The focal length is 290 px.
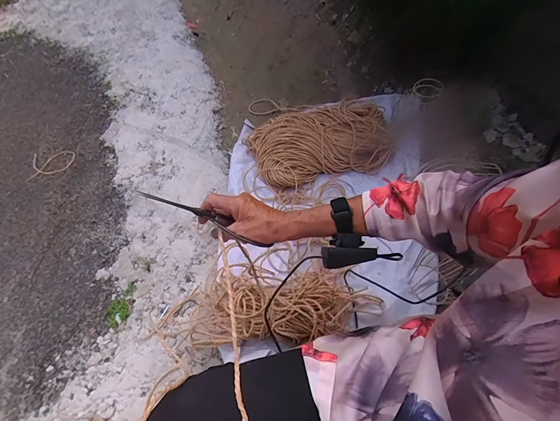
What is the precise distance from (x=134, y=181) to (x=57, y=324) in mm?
534

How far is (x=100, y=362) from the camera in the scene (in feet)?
2.62

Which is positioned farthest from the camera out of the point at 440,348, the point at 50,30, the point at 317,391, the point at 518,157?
the point at 50,30

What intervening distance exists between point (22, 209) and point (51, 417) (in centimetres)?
75.7

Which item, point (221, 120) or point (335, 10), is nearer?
point (221, 120)

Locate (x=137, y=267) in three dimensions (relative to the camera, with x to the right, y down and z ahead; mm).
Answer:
(-456, 184, 936)

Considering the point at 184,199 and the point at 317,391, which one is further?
the point at 184,199

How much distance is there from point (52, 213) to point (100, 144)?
35.3 cm

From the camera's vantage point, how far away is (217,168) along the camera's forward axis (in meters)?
1.15

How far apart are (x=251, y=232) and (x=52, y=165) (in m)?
1.25

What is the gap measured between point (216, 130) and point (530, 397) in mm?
1290

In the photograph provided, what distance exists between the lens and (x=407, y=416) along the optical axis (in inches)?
10.72

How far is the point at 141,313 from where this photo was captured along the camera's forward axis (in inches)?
34.06

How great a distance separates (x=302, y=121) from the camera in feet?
3.69

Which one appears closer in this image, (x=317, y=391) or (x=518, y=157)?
(x=317, y=391)

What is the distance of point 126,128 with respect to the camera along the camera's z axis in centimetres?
131.3

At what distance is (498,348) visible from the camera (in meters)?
0.23

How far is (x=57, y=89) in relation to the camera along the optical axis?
151.4cm

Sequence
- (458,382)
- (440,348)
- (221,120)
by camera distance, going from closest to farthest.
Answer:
(458,382) → (440,348) → (221,120)

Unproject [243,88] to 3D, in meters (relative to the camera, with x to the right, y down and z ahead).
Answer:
(-0.191, -0.640, 1.535)

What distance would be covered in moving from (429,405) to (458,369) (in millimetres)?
56

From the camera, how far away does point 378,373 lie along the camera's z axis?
353 millimetres

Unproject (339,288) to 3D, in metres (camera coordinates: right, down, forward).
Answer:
(0.153, 0.199, 0.750)
